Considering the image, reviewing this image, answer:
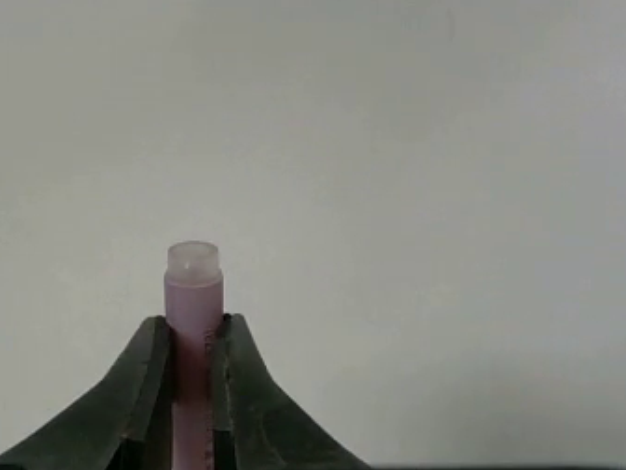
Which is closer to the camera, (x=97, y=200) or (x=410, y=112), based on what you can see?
(x=410, y=112)

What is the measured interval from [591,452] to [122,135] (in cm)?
27.0

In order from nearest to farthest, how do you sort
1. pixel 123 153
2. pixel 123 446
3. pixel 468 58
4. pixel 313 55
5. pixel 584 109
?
pixel 123 446 → pixel 584 109 → pixel 468 58 → pixel 313 55 → pixel 123 153

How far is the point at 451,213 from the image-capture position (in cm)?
28.9

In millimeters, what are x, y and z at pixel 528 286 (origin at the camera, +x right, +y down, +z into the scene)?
(76, 18, 274)

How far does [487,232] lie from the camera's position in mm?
282

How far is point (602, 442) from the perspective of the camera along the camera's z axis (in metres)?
0.261

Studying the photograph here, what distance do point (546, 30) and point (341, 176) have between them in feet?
0.317

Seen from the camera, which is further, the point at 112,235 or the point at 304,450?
the point at 112,235

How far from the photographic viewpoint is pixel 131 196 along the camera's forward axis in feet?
1.279

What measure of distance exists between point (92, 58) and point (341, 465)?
1.227 feet

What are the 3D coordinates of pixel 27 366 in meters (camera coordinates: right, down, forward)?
(-0.181, 0.083, 0.448)

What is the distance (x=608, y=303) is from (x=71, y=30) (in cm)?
31.8

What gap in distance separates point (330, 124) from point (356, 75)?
23 mm

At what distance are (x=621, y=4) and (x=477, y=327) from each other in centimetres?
12.1

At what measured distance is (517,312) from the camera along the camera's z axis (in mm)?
276

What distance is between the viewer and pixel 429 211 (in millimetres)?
294

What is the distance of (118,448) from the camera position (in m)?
0.080

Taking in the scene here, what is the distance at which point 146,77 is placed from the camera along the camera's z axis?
381 mm

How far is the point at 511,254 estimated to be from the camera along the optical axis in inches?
10.90

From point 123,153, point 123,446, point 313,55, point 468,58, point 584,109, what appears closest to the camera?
point 123,446

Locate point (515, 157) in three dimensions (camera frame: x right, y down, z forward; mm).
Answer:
(72, -28, 275)

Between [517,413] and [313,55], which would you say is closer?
[517,413]
